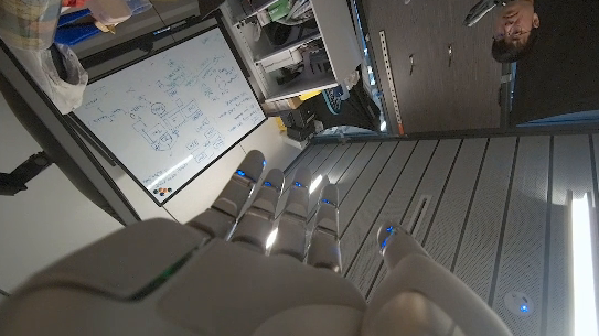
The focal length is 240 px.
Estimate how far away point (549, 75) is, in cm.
153.3
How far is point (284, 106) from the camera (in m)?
2.38
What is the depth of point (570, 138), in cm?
177.8
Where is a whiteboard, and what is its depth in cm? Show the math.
Location: (168, 108)
Edge pixels: (111, 157), (234, 56)
Apparent size = sqrt((234 - 111)^2 + (157 - 56)^2) = 159 px
Real size ≈ 111.2 cm
Depth = focal length * real size / apparent size = 240 * 111.2 / 159 = 167.8 cm
